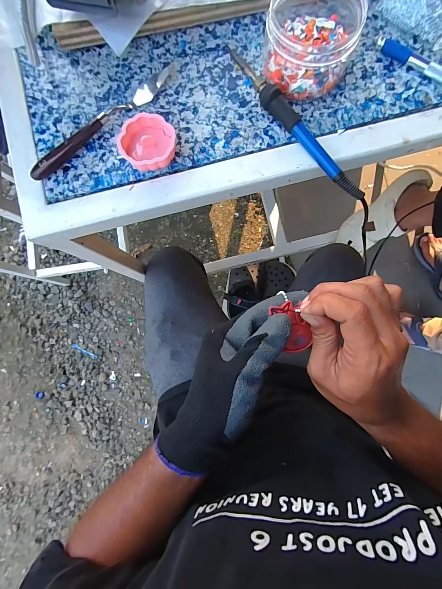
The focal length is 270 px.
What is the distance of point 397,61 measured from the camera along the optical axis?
295 mm

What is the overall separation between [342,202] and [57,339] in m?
1.234

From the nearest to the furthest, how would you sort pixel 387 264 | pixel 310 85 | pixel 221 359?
pixel 221 359
pixel 310 85
pixel 387 264

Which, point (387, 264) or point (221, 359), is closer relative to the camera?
point (221, 359)

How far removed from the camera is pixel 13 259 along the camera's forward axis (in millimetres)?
1105

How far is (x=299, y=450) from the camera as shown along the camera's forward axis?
30.3 centimetres

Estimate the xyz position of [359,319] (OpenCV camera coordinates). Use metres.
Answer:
(0.099, 0.018, 0.193)

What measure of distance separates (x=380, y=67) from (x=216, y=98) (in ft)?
0.606

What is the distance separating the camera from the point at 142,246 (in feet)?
3.587

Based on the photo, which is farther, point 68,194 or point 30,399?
point 30,399

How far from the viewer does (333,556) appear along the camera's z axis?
0.625ft

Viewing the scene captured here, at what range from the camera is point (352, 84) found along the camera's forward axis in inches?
11.67

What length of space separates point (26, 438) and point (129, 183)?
1.226 m

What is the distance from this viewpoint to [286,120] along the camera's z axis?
0.923 ft

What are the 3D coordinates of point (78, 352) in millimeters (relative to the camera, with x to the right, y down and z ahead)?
(-577, 235, 1090)

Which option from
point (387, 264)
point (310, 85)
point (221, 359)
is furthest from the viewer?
point (387, 264)

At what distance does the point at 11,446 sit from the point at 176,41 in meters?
1.394

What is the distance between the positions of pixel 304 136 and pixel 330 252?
1.250ft

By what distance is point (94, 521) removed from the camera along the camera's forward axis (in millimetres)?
270

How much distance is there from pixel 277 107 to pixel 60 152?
9.33 inches

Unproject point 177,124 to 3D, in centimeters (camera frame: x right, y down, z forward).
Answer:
(-4.7, -18.8, 29.8)

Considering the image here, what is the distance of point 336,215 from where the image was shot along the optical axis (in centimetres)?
102.1
